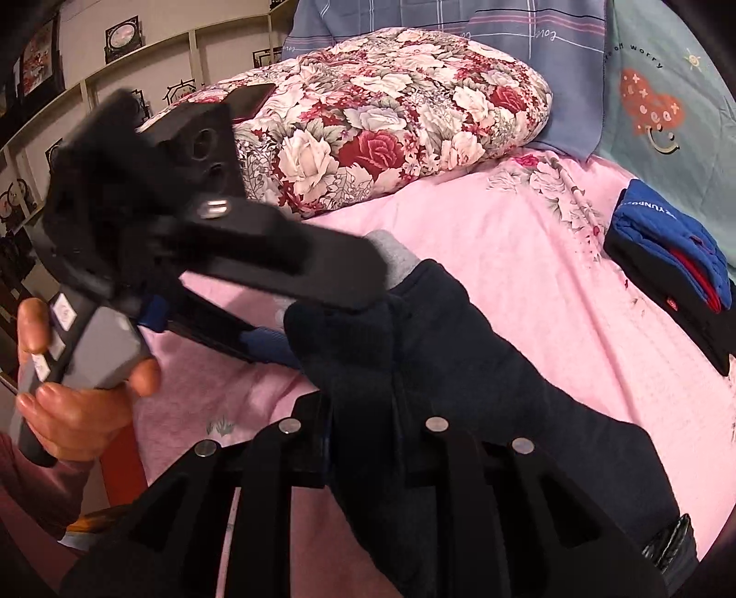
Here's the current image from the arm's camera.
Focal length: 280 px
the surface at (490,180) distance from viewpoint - 33.8 centimeters
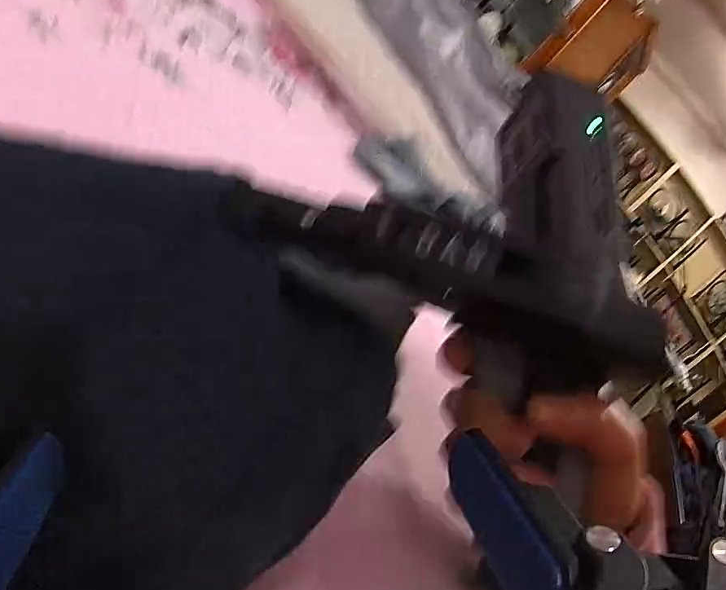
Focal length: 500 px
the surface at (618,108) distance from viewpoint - 331.3 centimeters
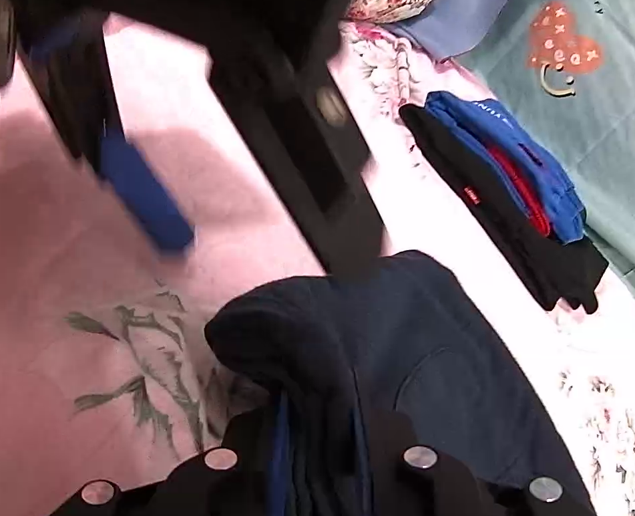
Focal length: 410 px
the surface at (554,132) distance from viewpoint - 57.1 centimeters
